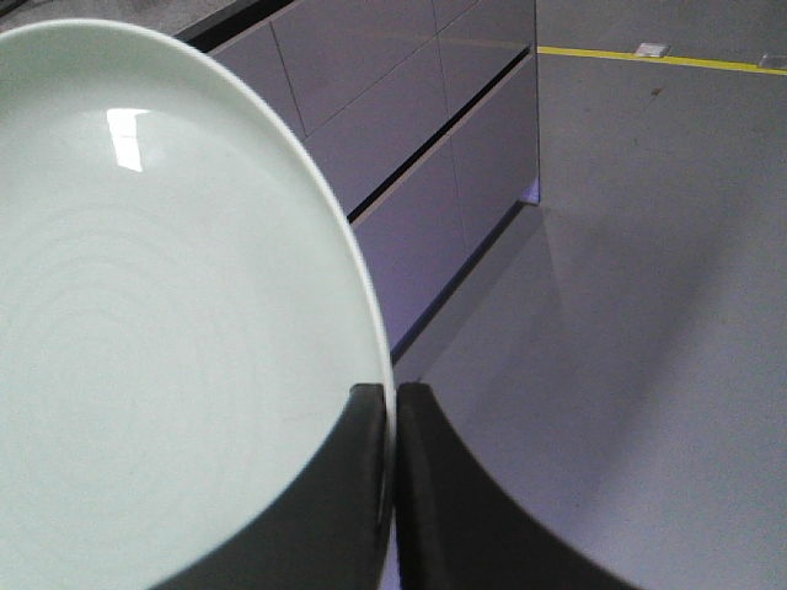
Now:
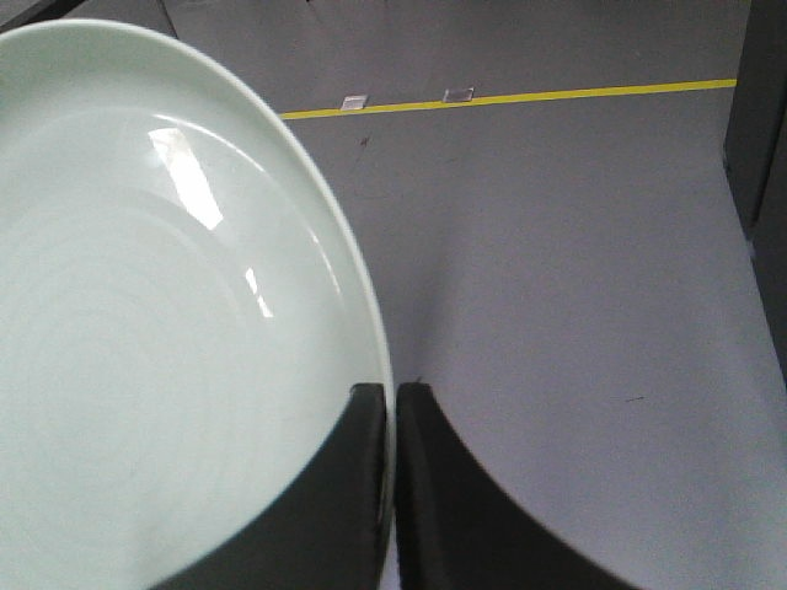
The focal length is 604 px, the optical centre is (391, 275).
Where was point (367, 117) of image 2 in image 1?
[664, 67]
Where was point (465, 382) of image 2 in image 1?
[727, 359]
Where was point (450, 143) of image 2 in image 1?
[758, 111]
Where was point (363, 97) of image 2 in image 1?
[663, 46]
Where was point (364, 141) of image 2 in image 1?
[656, 92]
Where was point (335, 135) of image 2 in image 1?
[623, 80]
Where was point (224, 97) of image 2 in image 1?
moved
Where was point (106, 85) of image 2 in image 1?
moved
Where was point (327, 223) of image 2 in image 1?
moved
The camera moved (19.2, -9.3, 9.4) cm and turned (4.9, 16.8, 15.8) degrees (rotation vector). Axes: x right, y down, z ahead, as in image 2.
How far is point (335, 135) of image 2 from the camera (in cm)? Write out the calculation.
In image 1: (623, 80)
Lens distortion: small
Without the rotation = (623, 80) rotated by (-4.9, -16.8, -15.8) degrees = (385, 116)
Shift in x = 385 - 335 = 50 px
Pixels from centre = 385 - 391 = -6 px
Depth = (focal length * move right - pixels from centre * move ahead) / shift = (604 * 19.2 - (-6) * 9.4) / 50 = (11596.8 - (-56.4)) / 50 = 11653.2 / 50 = 233.1 cm
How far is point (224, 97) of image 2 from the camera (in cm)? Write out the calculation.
In image 1: it moved, so can't triangulate
Estimated depth ≈ 14.3 cm
